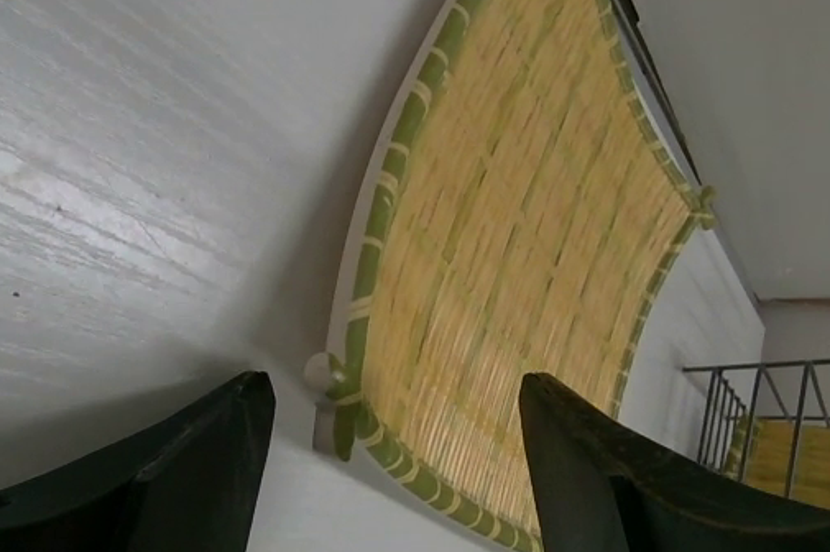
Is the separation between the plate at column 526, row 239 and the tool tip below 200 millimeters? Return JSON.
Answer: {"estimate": true}
